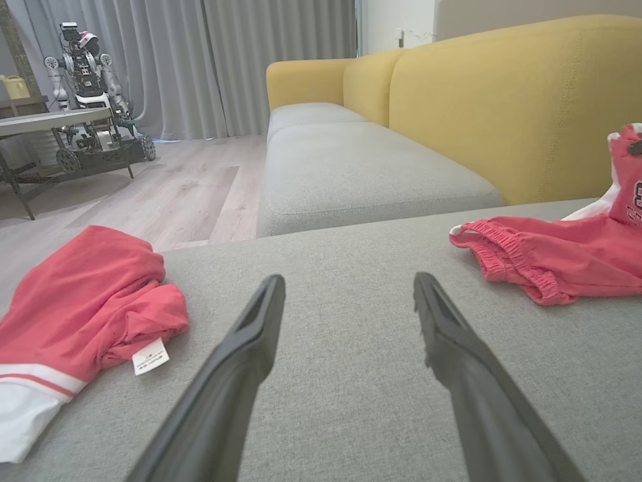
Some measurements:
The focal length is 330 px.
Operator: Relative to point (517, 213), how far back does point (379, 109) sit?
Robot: 1.28 metres.
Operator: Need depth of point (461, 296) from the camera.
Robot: 0.31 metres.
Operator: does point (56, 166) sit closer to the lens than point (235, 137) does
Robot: Yes.
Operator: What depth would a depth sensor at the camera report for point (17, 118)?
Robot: 1.94 metres.
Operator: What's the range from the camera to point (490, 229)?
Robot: 0.32 metres.
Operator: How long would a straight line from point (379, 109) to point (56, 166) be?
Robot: 2.52 metres.
